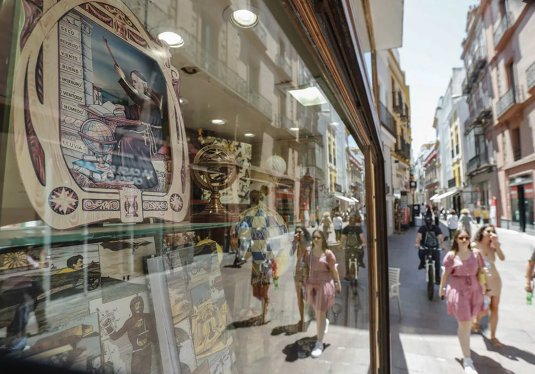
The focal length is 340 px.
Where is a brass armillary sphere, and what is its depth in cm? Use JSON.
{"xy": [214, 181], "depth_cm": 146.4}
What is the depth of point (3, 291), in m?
0.874
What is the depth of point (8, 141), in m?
0.882
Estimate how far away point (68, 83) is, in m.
0.952
